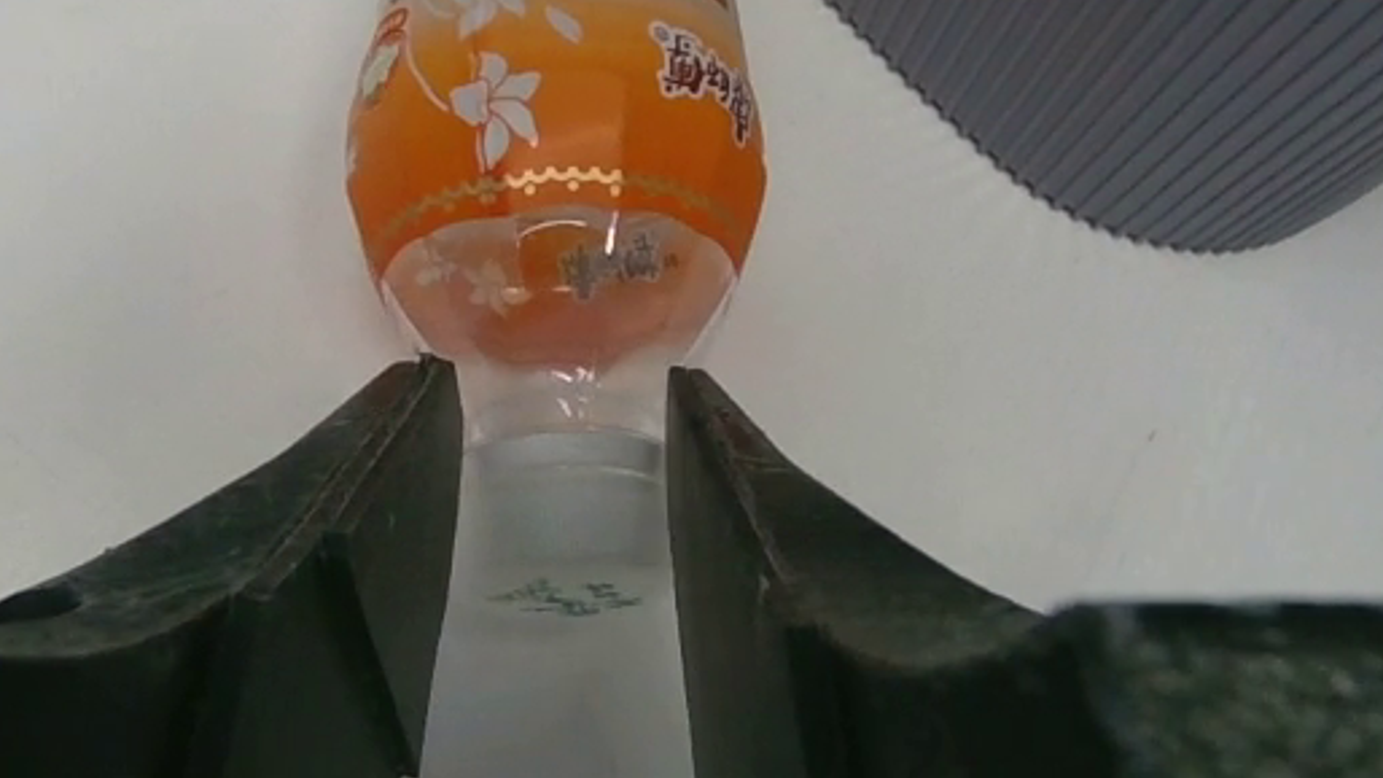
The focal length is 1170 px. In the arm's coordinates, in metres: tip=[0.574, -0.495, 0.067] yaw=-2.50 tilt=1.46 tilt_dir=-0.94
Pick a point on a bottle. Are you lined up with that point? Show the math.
Bottle: pixel (558, 173)
Where the gripper would land, going straight down: (552, 400)
Error right in the picture ≈ -0.001 m
Error up in the picture ≈ 0.023 m
Picture right, in the arm's axes = (cos(yaw), sin(yaw)) = (cos(-2.50), sin(-2.50)) = (-0.801, -0.598)
Picture up, in the arm's axes = (-sin(yaw), cos(yaw)) = (0.598, -0.801)
Move = error right × picture right + error up × picture up = -0.001 × (-0.801, -0.598) + 0.023 × (0.598, -0.801) = (0.015, -0.018) m
Goal = tip + move = (0.574, -0.495) + (0.015, -0.018) = (0.589, -0.513) m
Length of the move = √(0.015² + (-0.018)²) = 0.023 m
Lined up (within 0.02 m)? 0.023 ≥ 0.02, so no
